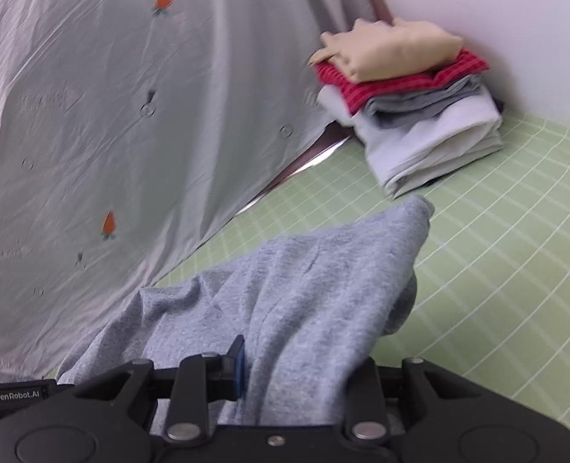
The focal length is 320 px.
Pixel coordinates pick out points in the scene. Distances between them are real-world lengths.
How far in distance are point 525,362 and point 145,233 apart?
71.9cm

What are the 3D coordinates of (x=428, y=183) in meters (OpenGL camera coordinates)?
(0.212, 0.075, -0.435)

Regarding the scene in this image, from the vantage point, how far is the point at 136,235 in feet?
2.198

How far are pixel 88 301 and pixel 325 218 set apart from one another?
2.141ft

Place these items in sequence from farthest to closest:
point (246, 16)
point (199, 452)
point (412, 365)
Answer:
point (246, 16), point (412, 365), point (199, 452)

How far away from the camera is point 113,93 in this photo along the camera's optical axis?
1.645ft

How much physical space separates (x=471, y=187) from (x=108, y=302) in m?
0.818

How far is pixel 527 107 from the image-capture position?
397mm

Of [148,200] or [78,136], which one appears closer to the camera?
[78,136]

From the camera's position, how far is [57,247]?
618mm

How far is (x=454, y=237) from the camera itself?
340 millimetres

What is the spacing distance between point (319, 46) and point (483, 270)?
0.524 metres

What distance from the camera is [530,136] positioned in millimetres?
379

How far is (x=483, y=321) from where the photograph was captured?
0.248m

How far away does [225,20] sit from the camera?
50.1cm

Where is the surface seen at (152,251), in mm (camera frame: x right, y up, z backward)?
(-312, -42, -701)

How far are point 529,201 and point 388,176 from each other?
0.669ft

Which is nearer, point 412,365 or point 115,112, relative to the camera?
point 412,365

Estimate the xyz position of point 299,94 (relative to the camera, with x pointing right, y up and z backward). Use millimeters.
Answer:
(30, 289, -623)

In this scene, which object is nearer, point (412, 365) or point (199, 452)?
point (199, 452)

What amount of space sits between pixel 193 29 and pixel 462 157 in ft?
1.691

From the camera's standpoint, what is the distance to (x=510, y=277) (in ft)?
0.857

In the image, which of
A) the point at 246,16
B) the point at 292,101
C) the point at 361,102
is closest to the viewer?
the point at 361,102
